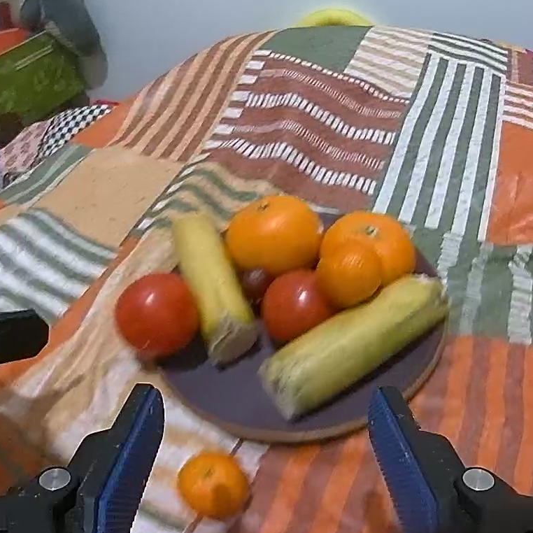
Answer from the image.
The dark round plate is at a depth of 243 mm.
Seen from the camera, the tomato at pixel (157, 310) lies at a depth of 231 mm.
Measured across, the tomato at pixel (157, 310) comes to 47 mm.
